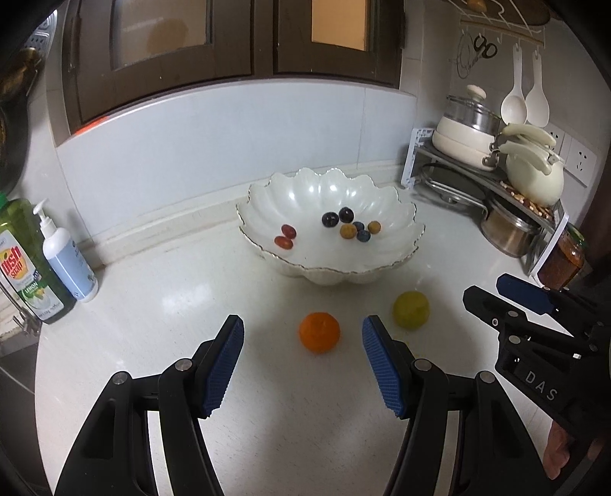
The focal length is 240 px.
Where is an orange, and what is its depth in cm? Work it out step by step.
Position in the image: (319, 329)
Opposite edges: (299, 332), (340, 332)
Size in the image = 340 - 299 = 41 px
Physical size ≈ 4.4 cm
Depth = focal length * physical size / size in the image = 240 * 4.4 / 41 = 25.8 cm
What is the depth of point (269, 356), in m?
0.246
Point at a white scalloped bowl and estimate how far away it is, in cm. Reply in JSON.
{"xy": [321, 255], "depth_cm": 35.6}
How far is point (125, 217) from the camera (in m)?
0.329
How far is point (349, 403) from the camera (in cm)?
20.7
